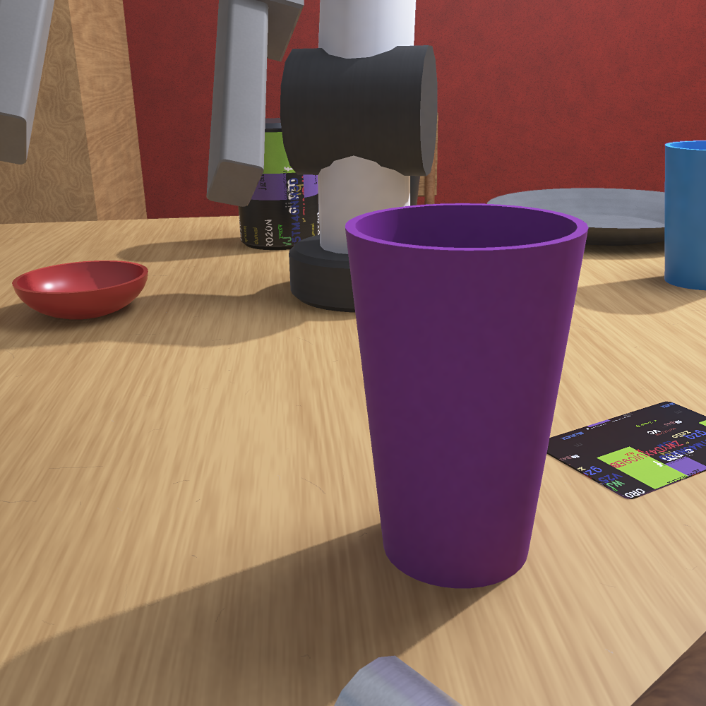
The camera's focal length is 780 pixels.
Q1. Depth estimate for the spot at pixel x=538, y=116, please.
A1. 269.2 centimeters

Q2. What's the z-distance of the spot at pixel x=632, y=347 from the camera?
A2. 45.0 centimeters

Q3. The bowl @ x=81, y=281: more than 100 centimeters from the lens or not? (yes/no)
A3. No

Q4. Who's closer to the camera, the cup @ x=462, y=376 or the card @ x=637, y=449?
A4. The cup

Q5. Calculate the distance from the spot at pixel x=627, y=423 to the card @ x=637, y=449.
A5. 2.6 centimeters

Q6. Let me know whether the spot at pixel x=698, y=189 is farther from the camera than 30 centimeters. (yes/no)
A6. Yes

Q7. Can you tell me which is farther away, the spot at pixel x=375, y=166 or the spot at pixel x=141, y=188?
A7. The spot at pixel x=141, y=188

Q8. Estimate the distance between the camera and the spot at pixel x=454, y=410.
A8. 22.0 centimeters

